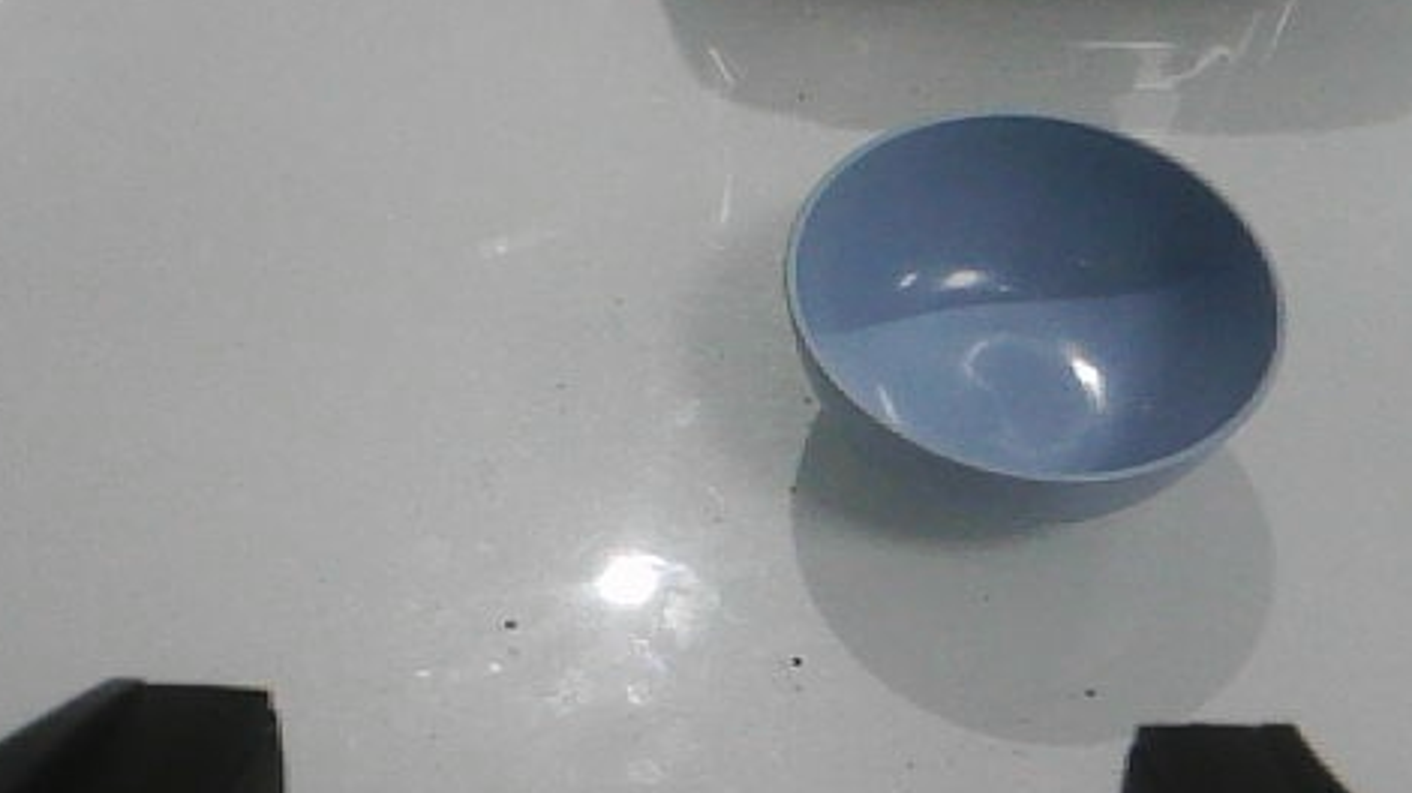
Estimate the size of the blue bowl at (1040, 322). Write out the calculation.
Physical size: about 13.2 cm
Opposite edges: (790, 256), (1269, 372)
Size in pixels = sqrt((1269 - 790)^2 + (372 - 256)^2) = 493 px
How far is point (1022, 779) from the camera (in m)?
0.378
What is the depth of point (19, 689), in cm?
38.7
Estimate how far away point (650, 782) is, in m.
0.375
